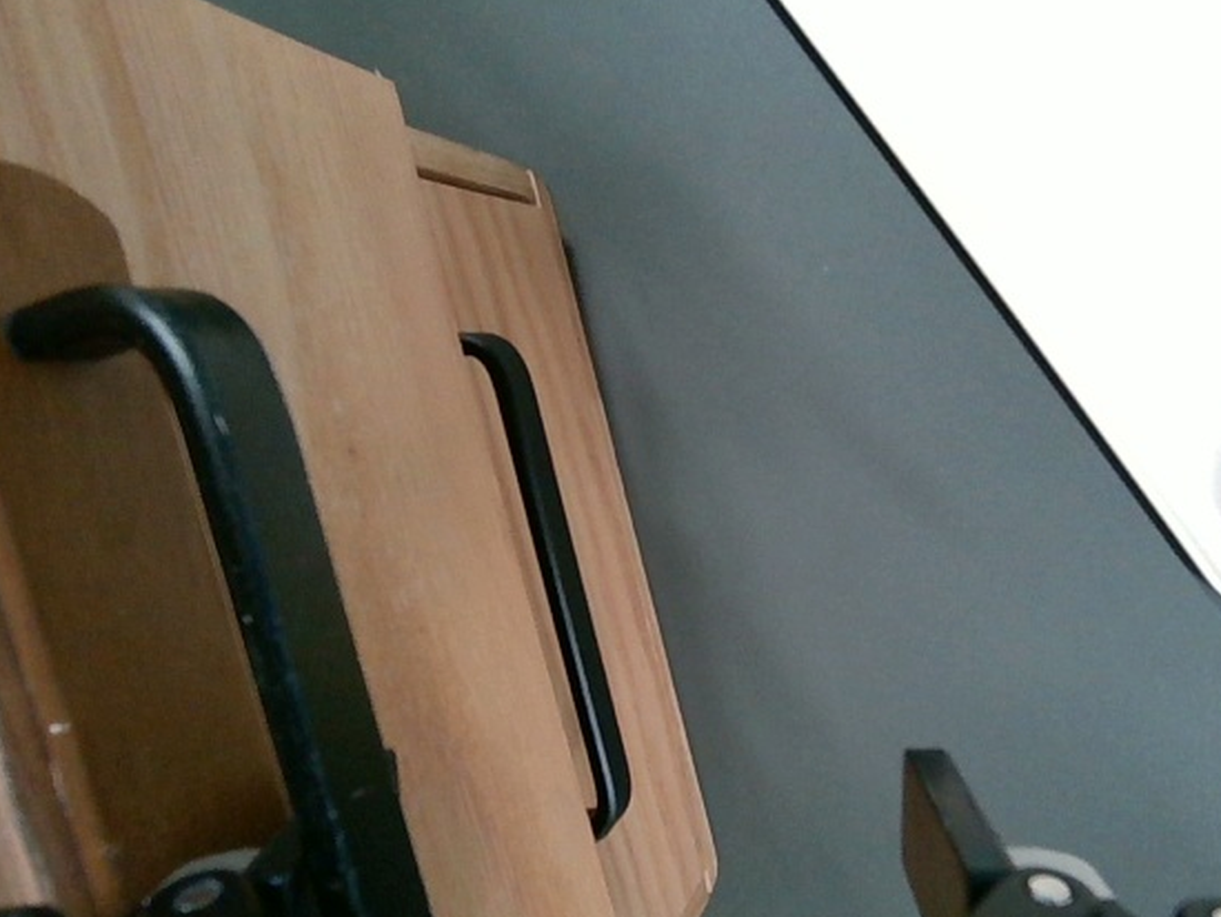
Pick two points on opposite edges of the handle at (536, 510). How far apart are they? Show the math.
Physical size ≈ 15.9 cm
Edge pixels: (489, 333), (620, 818)
Size in pixels = √((620 − 489)² + (818 − 333)²) = 502 px
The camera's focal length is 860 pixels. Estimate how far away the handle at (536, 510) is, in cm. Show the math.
Depth = focal length × physical size / size in pixels = 860 × 15.9 / 502 = 27.2 cm
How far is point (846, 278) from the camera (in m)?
0.348
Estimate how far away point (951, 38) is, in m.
0.316
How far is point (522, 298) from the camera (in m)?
0.337
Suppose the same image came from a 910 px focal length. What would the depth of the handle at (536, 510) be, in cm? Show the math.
Depth = focal length × physical size / size in pixels = 910 × 15.9 / 502 = 28.8 cm
